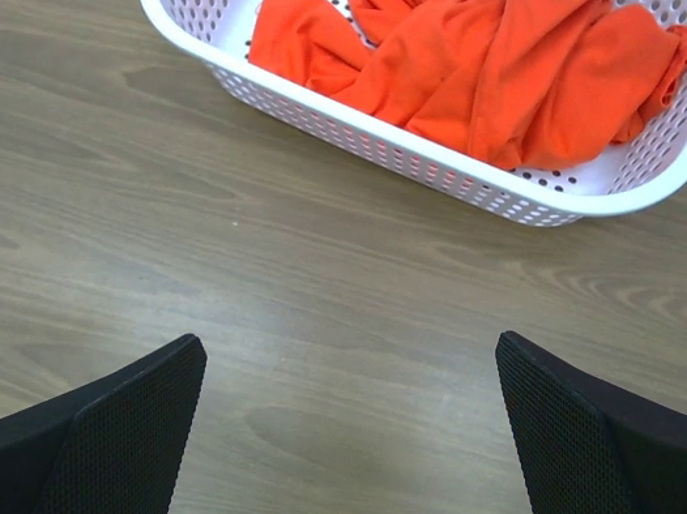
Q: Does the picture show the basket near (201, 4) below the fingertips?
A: no
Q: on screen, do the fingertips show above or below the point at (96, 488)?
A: above
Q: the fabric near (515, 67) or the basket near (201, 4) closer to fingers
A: fabric
